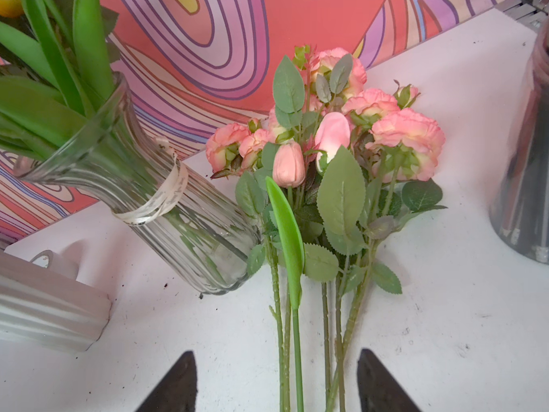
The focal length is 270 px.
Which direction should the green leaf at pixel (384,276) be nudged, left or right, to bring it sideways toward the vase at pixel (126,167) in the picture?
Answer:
left
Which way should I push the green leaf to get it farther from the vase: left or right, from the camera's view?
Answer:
right
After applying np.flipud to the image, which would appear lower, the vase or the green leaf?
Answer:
the vase
